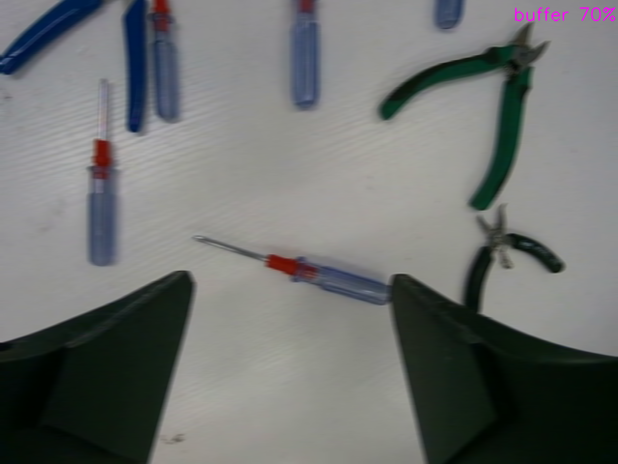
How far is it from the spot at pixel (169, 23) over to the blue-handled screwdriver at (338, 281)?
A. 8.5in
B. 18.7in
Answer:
A. 8.5in
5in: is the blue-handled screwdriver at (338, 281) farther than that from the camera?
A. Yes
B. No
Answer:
A. Yes
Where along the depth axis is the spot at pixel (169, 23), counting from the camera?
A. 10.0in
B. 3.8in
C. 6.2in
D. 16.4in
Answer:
A. 10.0in
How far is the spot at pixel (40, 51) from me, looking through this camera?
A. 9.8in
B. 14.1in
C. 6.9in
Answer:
A. 9.8in
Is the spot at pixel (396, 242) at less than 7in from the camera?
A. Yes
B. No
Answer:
B. No
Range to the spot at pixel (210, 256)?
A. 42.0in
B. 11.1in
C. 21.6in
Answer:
B. 11.1in
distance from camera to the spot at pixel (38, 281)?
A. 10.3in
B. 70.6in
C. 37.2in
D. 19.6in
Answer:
A. 10.3in
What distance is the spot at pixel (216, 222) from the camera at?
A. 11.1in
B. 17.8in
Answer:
A. 11.1in
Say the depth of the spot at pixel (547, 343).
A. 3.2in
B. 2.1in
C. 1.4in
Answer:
A. 3.2in
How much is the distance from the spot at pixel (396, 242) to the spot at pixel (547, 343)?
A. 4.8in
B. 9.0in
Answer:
B. 9.0in
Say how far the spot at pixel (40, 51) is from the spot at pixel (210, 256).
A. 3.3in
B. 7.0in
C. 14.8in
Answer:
B. 7.0in
